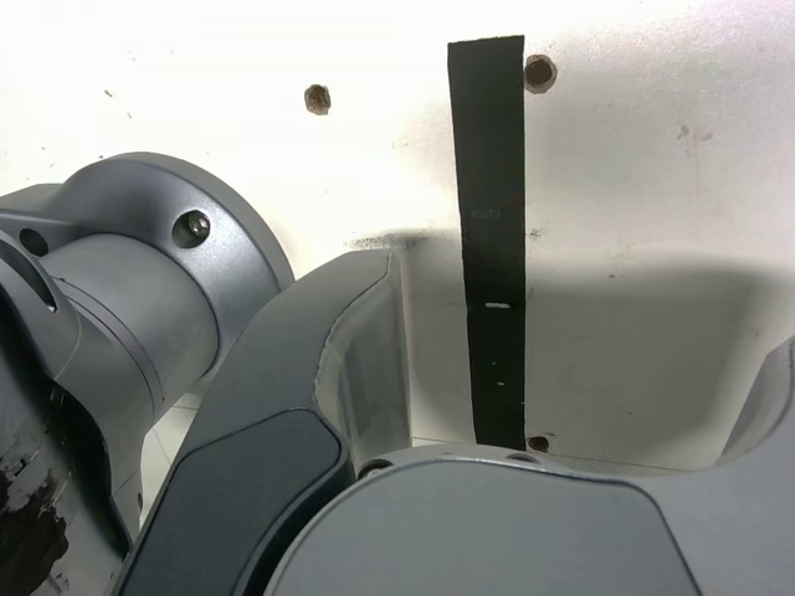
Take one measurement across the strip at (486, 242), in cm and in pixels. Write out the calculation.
Actual size ≈ 1.9 cm
Edge pixels: (462, 243), (524, 242)
Apparent size = √((524 − 462)² + (243 − 242)²) = 62 px
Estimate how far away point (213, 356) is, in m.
0.181
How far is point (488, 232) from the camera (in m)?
0.153
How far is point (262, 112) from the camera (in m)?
0.153
